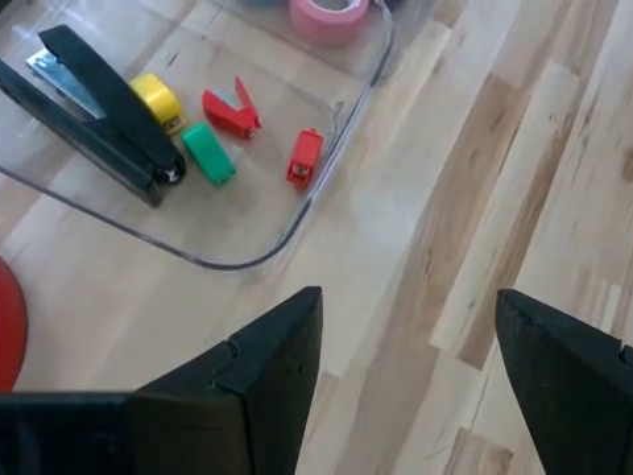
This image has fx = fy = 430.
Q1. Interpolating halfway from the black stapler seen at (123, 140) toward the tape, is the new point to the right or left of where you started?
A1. Right.

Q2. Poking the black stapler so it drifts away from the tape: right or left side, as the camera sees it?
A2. Right.

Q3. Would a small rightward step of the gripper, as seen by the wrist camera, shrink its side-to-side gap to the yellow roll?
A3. No.

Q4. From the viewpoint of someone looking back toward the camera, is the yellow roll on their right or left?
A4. Right.

